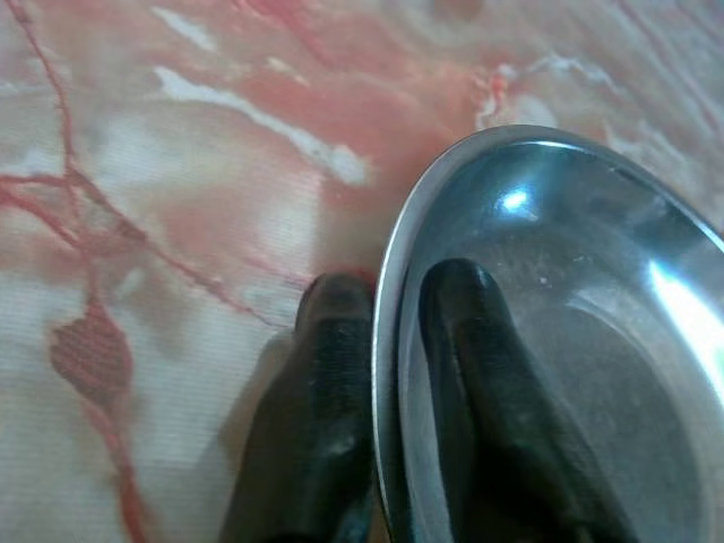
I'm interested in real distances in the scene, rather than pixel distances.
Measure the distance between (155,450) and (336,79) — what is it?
14.1 cm

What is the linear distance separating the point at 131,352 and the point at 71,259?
0.086 ft

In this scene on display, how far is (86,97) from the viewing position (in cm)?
12.7

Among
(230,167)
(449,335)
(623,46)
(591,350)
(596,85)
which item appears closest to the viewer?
(449,335)

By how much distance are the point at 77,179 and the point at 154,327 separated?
1.73 inches

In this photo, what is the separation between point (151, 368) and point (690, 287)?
0.645ft

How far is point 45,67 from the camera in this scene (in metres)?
0.126

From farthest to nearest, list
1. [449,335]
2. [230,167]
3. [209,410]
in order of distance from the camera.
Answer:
[230,167] > [209,410] > [449,335]

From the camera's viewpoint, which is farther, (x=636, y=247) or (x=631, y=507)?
(x=636, y=247)

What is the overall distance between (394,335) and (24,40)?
132 millimetres

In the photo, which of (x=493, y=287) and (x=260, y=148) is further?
(x=260, y=148)

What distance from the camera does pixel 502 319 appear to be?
79 millimetres

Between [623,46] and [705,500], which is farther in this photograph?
[623,46]

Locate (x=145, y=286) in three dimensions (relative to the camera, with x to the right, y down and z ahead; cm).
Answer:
(-5.2, 0.4, 10.9)

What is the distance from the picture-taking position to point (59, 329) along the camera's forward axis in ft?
0.320

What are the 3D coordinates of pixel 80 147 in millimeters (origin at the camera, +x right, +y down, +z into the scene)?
(-74, -32, 119)

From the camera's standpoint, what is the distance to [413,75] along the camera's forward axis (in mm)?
200

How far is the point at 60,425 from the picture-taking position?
9.0 centimetres

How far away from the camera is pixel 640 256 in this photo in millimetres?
183

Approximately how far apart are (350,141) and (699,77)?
38.2 cm

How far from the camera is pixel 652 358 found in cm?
17.5

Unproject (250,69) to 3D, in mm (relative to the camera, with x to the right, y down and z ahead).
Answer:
(-40, -70, 159)

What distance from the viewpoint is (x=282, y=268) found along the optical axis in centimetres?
12.7
